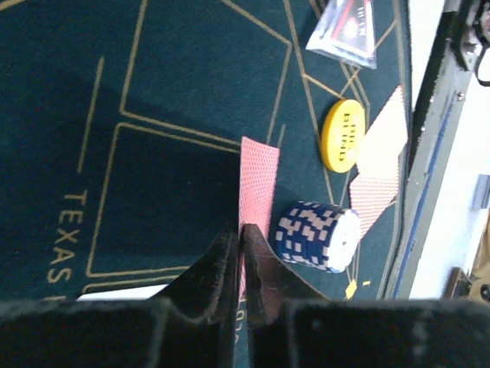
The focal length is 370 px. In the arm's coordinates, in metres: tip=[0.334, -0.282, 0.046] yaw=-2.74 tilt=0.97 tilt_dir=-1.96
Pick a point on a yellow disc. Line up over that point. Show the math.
Yellow disc: pixel (343, 131)
Where the gripper would land: (187, 209)
Offset right in the image ≈ 0.128 m
Offset up in the image ≈ 0.025 m
Image right, in the arm's axes = (cos(yaw), sin(yaw)) = (cos(-2.74), sin(-2.74)) = (-0.920, -0.391)
Image up, in the arm's axes = (-sin(yaw), cos(yaw)) = (0.391, -0.920)
Move = offset right × image right + offset up × image up = 0.128 × (-0.920, -0.391) + 0.025 × (0.391, -0.920) = (-0.108, -0.073) m
New position = tip + move = (0.334, -0.282) + (-0.108, -0.073) = (0.226, -0.355) m
Length of the move = √((-0.108)² + (-0.073)²) = 0.130 m
Lined up to begin with (within 0.02 m)? 0.130 ≥ 0.02, so no
